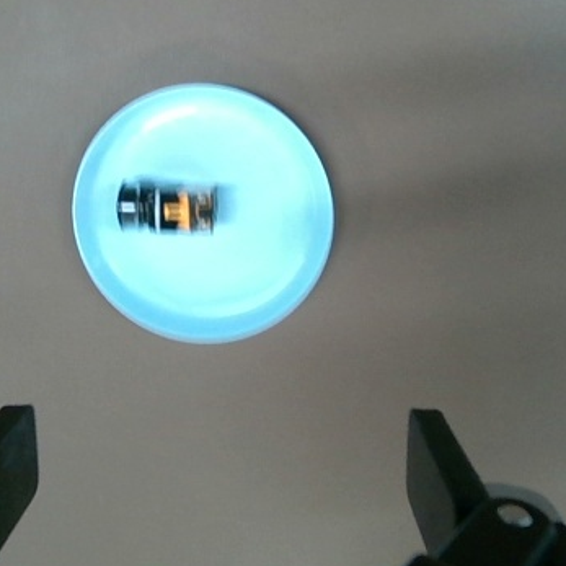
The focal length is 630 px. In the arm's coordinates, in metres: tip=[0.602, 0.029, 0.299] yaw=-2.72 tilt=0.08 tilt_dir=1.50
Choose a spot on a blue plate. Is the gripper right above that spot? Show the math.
Blue plate: pixel (221, 286)
Where the gripper would land: (263, 223)
Gap right in the image ≈ -0.032 m
Gap up in the image ≈ -0.048 m
Image right, in the arm's axes = (cos(yaw), sin(yaw)) = (cos(-2.72), sin(-2.72)) = (-0.912, -0.409)
Image up, in the arm's axes = (-sin(yaw), cos(yaw)) = (0.409, -0.912)
Move = gap right × image right + gap up × image up = -0.032 × (-0.912, -0.409) + (-0.048) × (0.409, -0.912) = (0.010, 0.057) m
Target = tip + move = (0.602, 0.029) + (0.010, 0.057) = (0.612, 0.086) m
Distance to move = √(0.010² + 0.057²) = 0.058 m
Lined up (within 0.02 m)? 0.058 ≥ 0.02, so no
